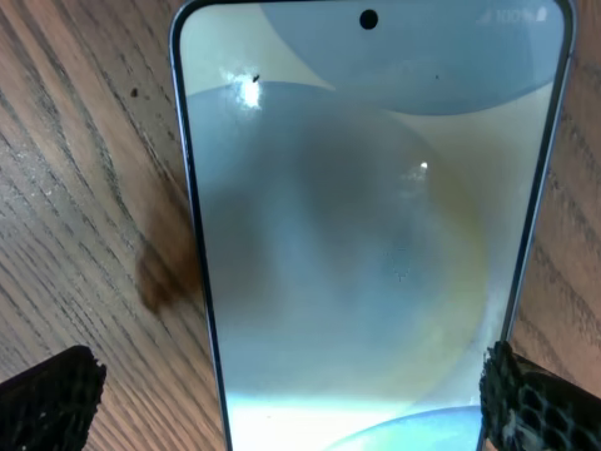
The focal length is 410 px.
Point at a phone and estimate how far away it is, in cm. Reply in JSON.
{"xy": [371, 226], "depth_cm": 9.0}
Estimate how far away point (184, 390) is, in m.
0.12
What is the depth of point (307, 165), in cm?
8.5
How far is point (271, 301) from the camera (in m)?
0.10
